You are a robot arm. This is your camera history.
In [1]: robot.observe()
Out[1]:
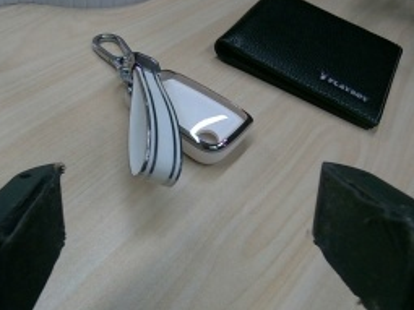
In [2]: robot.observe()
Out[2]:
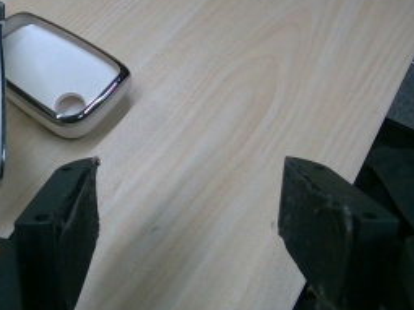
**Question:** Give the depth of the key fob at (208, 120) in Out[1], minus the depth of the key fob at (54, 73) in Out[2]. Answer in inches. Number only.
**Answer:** 2.0

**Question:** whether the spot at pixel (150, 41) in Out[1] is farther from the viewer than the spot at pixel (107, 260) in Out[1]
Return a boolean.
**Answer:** True

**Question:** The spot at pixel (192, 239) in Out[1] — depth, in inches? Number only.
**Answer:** 6.2

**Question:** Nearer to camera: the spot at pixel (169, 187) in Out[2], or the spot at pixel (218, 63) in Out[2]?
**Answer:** spot at pixel (169, 187) in Out[2]

